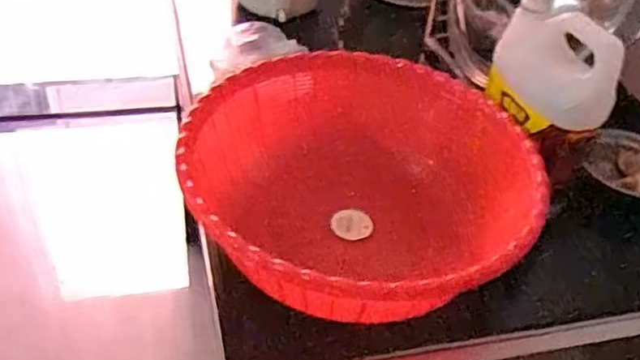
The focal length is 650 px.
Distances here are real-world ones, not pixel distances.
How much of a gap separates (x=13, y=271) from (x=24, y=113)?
2.011 ft

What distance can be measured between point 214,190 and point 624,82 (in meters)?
0.538

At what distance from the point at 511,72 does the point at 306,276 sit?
1.237 feet

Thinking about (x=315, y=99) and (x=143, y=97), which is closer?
(x=315, y=99)

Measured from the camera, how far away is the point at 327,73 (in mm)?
760

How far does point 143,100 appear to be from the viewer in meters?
2.273

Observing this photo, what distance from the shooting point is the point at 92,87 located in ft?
7.542

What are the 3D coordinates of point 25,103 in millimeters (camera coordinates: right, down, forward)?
(-1008, -262, 2214)

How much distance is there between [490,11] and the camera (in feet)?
3.140

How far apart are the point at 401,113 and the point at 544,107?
165mm

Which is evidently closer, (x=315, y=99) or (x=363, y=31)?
(x=315, y=99)

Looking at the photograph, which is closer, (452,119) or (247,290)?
(247,290)

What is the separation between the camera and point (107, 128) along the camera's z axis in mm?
2148

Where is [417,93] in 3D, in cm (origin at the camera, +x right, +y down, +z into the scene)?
(11.5, -10.2, 76.2)

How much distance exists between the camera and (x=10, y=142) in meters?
2.041

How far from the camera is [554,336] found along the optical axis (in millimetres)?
644

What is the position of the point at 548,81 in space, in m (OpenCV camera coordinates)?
(0.249, -0.107, 0.706)

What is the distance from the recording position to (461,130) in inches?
29.37

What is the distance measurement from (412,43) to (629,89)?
0.442m

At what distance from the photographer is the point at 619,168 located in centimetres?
79.8

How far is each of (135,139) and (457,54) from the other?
4.601 ft

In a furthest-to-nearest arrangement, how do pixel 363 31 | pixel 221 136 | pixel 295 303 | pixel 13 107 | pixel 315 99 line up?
pixel 13 107 → pixel 363 31 → pixel 315 99 → pixel 221 136 → pixel 295 303

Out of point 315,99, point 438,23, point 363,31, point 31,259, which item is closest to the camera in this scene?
point 315,99
